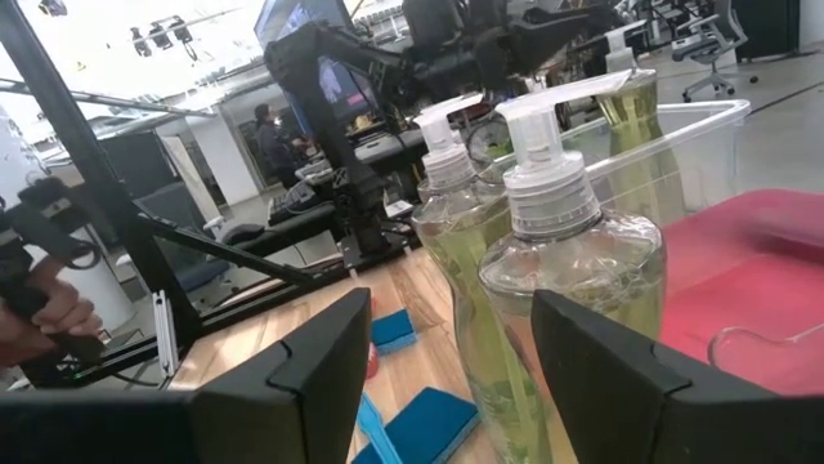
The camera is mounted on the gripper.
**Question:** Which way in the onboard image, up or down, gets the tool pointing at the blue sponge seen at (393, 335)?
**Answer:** down

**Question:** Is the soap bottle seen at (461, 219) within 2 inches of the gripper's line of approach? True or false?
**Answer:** true

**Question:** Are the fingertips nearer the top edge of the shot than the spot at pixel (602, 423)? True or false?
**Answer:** true

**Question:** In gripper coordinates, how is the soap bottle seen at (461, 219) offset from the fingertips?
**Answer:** right: 0.6 inches, down: 0.8 inches and forward: 5.0 inches

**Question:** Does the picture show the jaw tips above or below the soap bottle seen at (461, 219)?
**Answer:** below

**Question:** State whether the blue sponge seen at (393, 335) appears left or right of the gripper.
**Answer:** left

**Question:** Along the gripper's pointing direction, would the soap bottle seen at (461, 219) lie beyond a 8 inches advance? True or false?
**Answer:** false

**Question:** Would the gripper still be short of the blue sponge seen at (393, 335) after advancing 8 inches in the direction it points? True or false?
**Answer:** true

